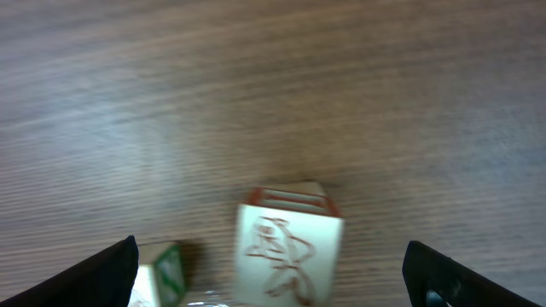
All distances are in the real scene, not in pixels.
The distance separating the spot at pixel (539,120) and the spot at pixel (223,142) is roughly 155 mm.
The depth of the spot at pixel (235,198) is 144 mm.
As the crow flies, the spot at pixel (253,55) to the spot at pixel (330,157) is 64 mm.
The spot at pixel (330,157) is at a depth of 140 mm.
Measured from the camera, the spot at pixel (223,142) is 143 mm away.
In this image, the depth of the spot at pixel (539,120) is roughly 132 mm.
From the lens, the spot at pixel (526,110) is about 132 mm away.
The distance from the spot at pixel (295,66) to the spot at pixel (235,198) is 74 mm.
